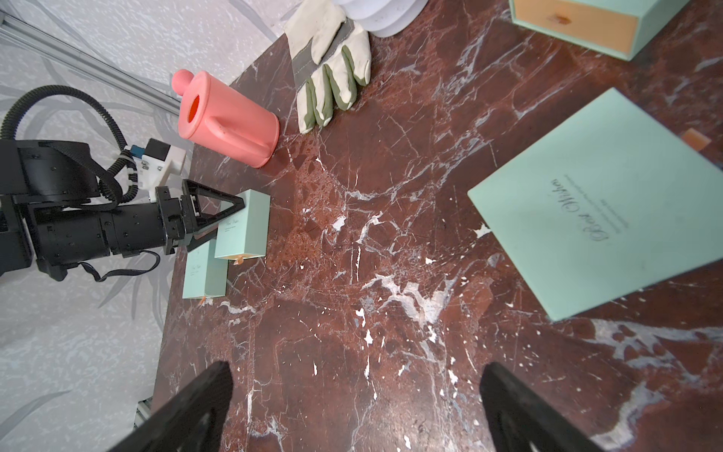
<question>What forward distance along the gripper's axis separates the fingertips from the drawer near (586, 22)?</question>
<answer>around 147 millimetres</answer>
<question>Compute the distance from the fingertips to the box near (611, 27).</question>
<answer>around 241 millimetres</answer>
<question>Which way, and how far, should the hand shift sideways to be centered on the drawer near (586, 22)?</question>
<answer>154 millimetres to the right</answer>
<question>Where does the drawer near (586, 22) lie vertically with respect to the gripper's line of approach, according to the wrist camera?</question>
<answer>126 millimetres up</answer>
